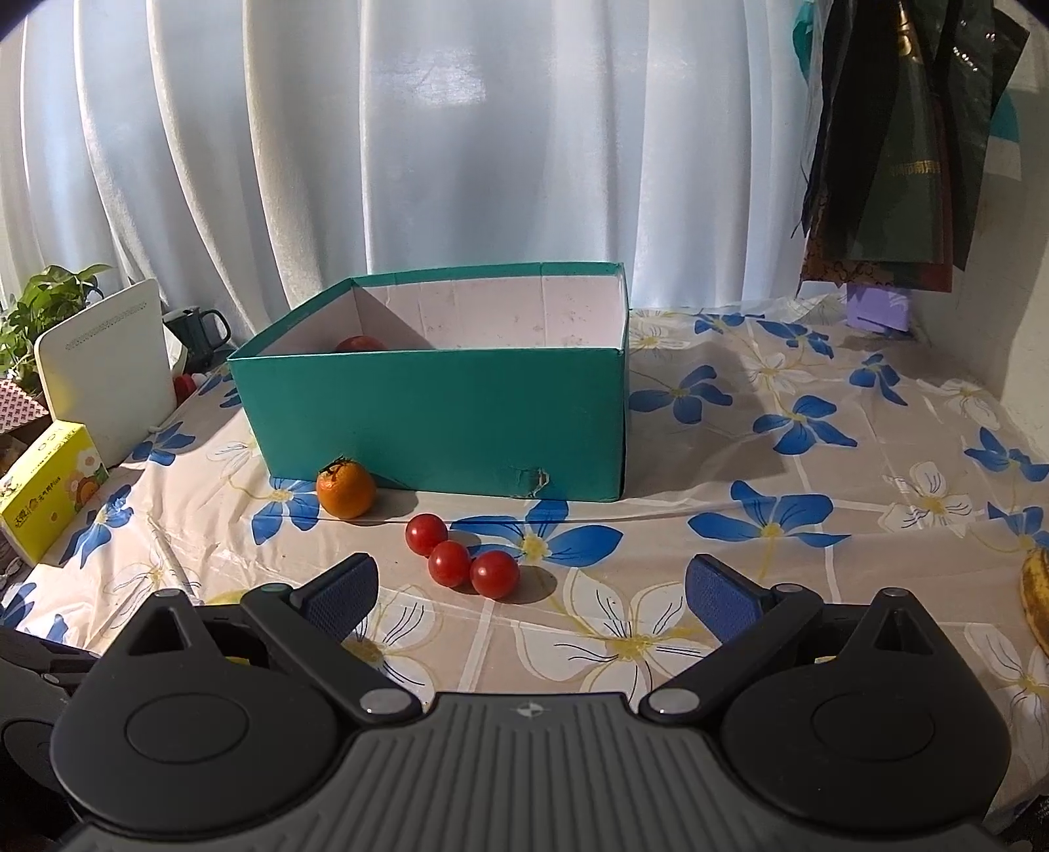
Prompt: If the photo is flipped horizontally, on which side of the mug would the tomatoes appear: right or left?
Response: Left

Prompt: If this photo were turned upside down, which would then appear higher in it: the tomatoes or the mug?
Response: The tomatoes

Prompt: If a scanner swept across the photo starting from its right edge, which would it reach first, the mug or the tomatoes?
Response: The tomatoes

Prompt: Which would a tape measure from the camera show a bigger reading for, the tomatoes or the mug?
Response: The mug

